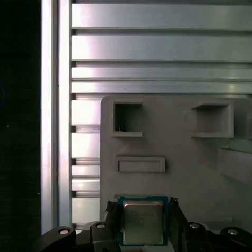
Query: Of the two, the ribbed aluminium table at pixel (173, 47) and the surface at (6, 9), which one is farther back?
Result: the surface at (6, 9)
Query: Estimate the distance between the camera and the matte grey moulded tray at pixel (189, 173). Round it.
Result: 25 centimetres
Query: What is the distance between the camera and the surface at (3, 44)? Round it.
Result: 114 centimetres
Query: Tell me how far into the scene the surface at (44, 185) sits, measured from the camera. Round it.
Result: 26 centimetres
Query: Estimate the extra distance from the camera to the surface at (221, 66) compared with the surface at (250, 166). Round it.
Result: 7 centimetres
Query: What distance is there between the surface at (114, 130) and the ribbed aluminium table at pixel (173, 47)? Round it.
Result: 13 centimetres
